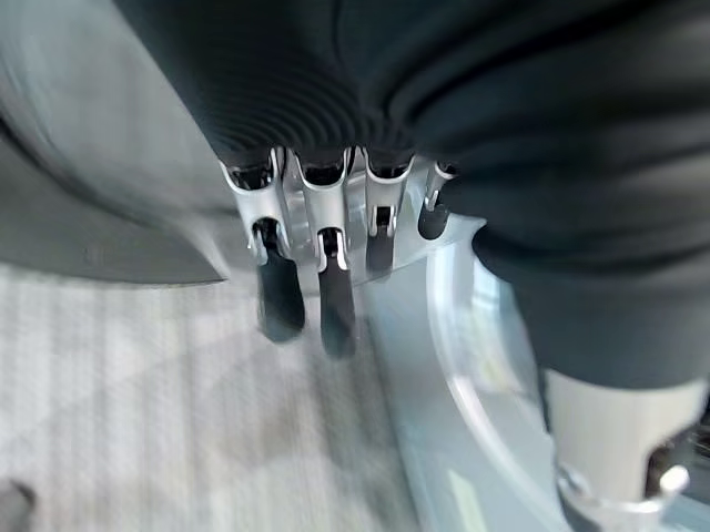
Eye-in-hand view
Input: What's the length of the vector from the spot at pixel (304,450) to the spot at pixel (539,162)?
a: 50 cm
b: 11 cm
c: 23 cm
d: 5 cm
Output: a
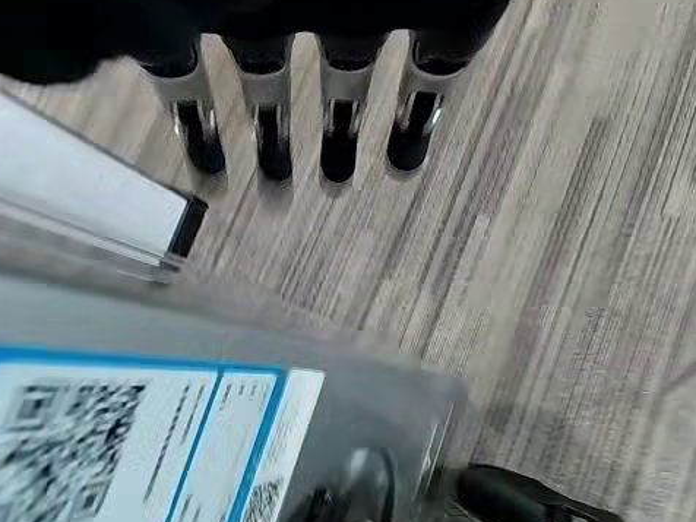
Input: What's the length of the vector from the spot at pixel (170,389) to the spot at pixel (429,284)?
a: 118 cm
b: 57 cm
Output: b
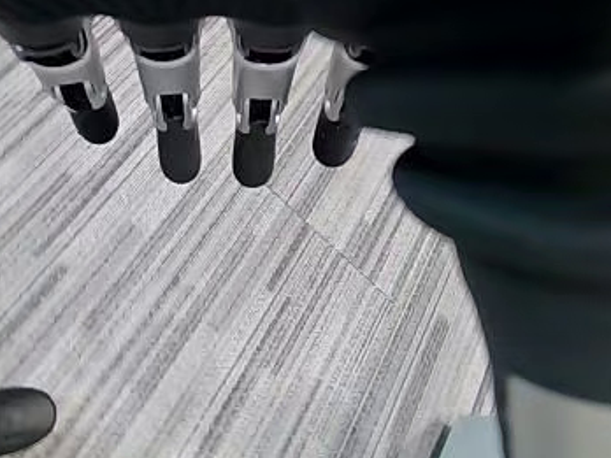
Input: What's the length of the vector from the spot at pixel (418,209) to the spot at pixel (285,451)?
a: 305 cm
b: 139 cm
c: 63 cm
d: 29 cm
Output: c
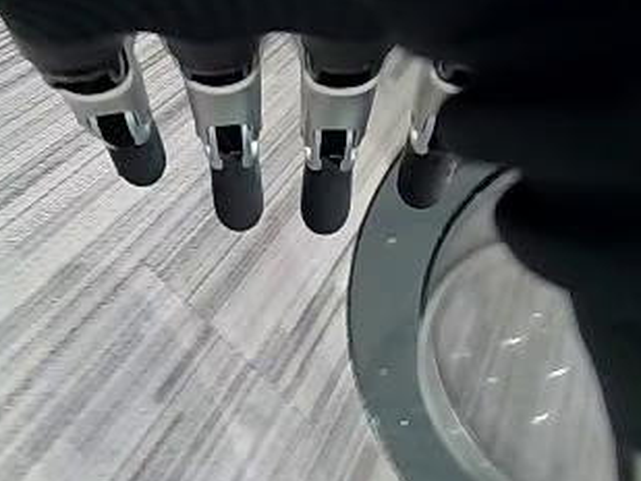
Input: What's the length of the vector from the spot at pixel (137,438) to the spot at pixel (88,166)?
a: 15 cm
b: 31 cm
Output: b
